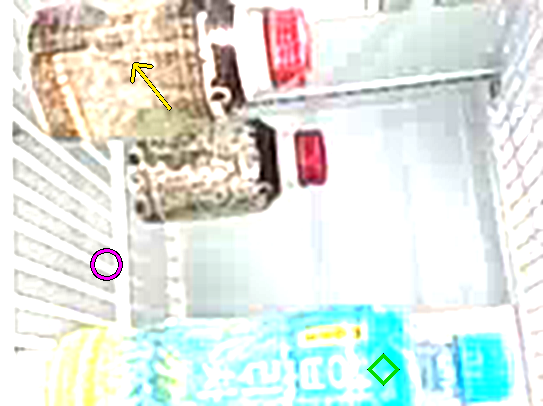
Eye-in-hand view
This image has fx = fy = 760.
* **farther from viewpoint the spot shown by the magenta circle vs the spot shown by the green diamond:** The spot shown by the magenta circle
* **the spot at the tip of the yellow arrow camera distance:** 0.338 m
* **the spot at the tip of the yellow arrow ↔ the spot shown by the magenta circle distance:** 0.174 m
